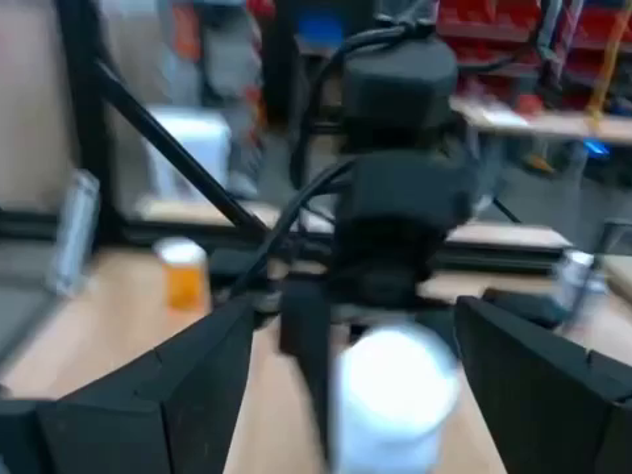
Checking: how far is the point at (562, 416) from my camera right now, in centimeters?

6.7 centimeters

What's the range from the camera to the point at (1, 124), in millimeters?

2012 millimeters

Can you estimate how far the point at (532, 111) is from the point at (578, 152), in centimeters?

164.9 centimeters

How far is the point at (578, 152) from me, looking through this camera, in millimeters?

3751 millimeters

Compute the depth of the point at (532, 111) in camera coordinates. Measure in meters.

2.477 meters

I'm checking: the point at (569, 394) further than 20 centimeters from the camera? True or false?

False

